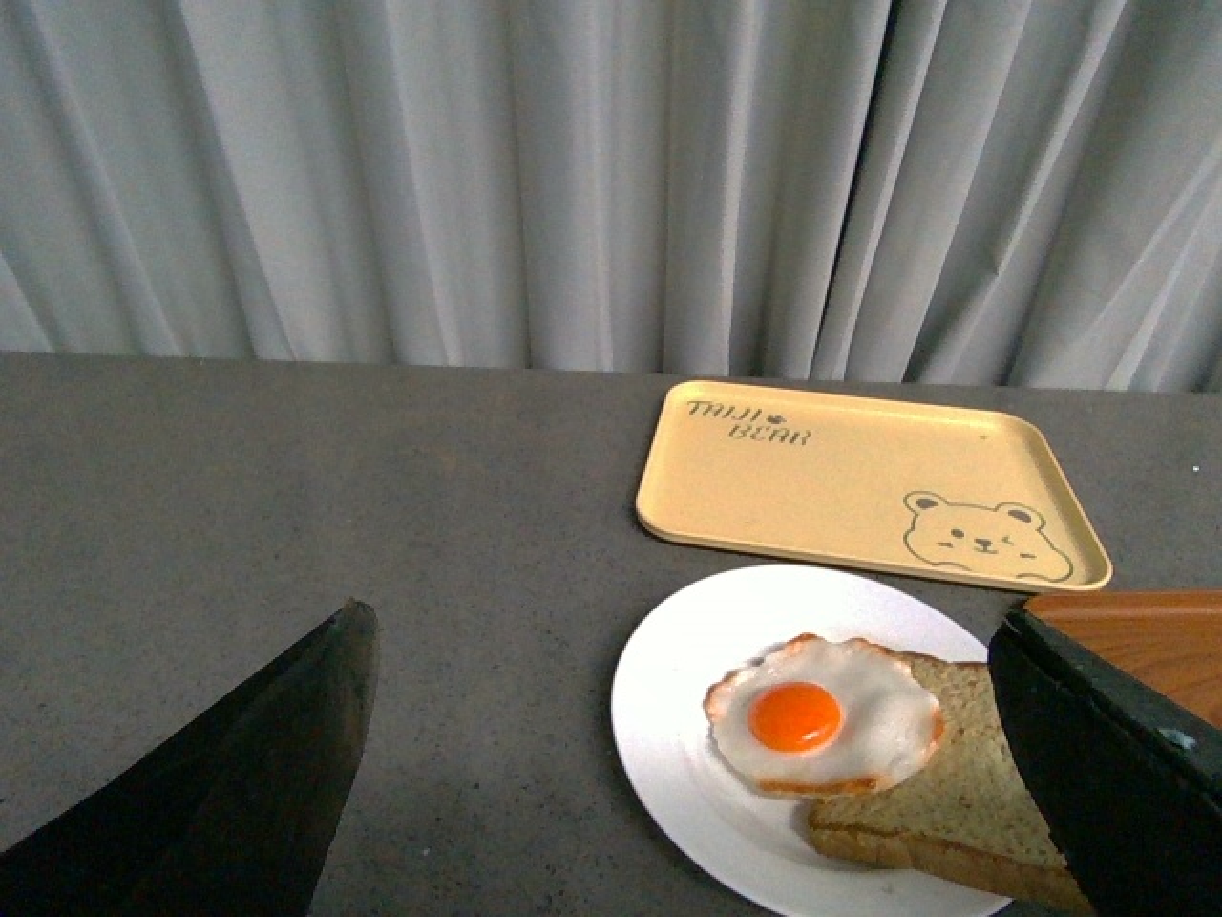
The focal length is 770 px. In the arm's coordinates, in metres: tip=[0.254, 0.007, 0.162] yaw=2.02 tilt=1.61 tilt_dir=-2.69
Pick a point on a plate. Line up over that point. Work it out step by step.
Plate: at (669, 726)
Going straight down, the gripper lands: below the image
Offset right in the image ≈ 0.026 m
Offset up in the image ≈ 0.185 m
Image right, in the arm's axes = (cos(yaw), sin(yaw)) = (cos(2.02), sin(2.02)) = (-0.434, 0.901)
Image up, in the arm's axes = (-sin(yaw), cos(yaw)) = (-0.901, -0.434)
Move = offset right × image right + offset up × image up = 0.026 × (-0.434, 0.901) + 0.185 × (-0.901, -0.434) = (-0.178, -0.057) m
Goal = tip + move = (0.254, 0.007) + (-0.178, -0.057) = (0.076, -0.050) m
Length of the move = √((-0.178)² + (-0.057)²) = 0.187 m
Lined up to begin with (within 0.02 m)? 0.187 ≥ 0.02, so no
